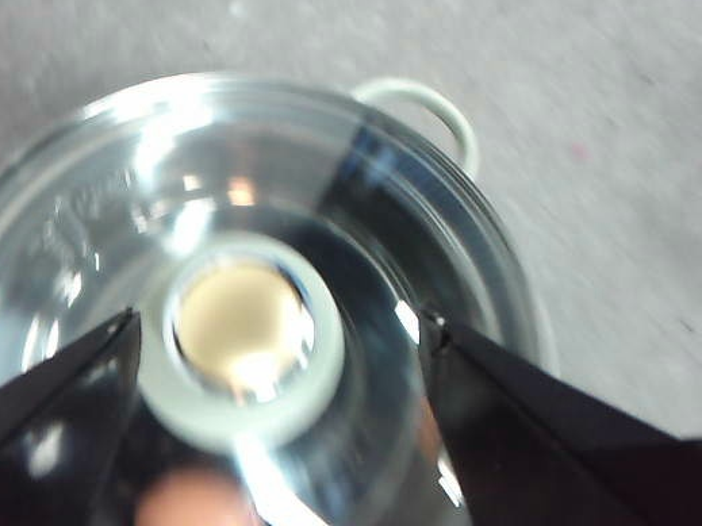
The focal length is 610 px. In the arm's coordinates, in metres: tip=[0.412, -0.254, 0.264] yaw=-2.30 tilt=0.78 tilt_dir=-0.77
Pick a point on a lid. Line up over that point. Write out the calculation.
Lid: at (273, 337)
Spot straight below the gripper: (270, 369)
Gap right in the image ≈ 0.000 m
Gap up in the image ≈ 0.008 m
Image right, in the arm's axes = (cos(yaw), sin(yaw)) = (cos(-2.30), sin(-2.30)) = (-0.666, -0.746)
Image up, in the arm's axes = (-sin(yaw), cos(yaw)) = (0.746, -0.666)
Move = gap right × image right + gap up × image up = 0.000 × (-0.666, -0.746) + 0.008 × (0.746, -0.666) = (0.006, -0.005) m
Target = tip + move = (0.412, -0.254) + (0.006, -0.005) = (0.418, -0.259) m
Distance to move = √(0.006² + (-0.005)²) = 0.008 m
Lined up before moving (within 0.02 m)? 0.008 < 0.02, so yes
